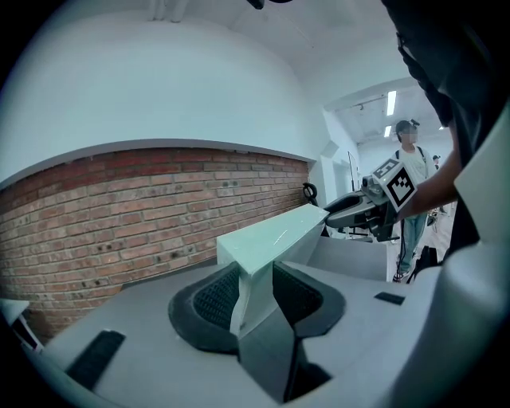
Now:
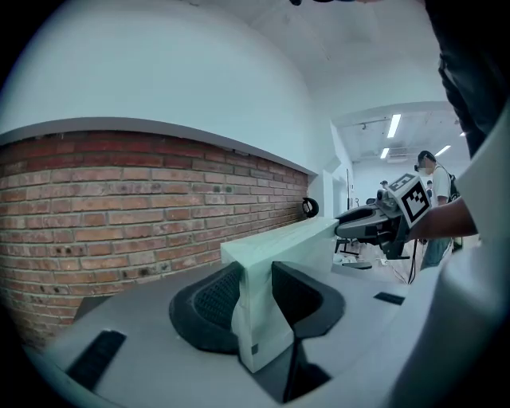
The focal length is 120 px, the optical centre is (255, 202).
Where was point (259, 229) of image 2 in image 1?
[265, 214]
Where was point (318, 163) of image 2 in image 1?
[314, 150]
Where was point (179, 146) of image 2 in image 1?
[191, 154]
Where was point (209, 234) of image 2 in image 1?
[223, 221]
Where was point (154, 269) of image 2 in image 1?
[182, 252]
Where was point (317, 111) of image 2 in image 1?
[309, 100]
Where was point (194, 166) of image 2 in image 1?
[205, 168]
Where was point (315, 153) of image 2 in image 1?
[311, 141]
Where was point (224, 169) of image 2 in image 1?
[229, 167]
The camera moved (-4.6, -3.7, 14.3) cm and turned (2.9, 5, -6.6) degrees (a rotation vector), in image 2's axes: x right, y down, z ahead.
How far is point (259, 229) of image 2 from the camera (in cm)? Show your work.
Same point in image 1: (265, 214)
Lens distortion: small
With the camera's turn undone = (265, 214) rotated by (-2.9, -5, 6.6) degrees = (253, 221)
Shift in y = 221 - 229 = -8 px, too small to triangulate
Depth by eye ≈ 83.0 cm
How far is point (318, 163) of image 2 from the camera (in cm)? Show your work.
Same point in image 1: (314, 150)
Lens distortion: too large to triangulate
Depth by eye ≈ 126.0 cm
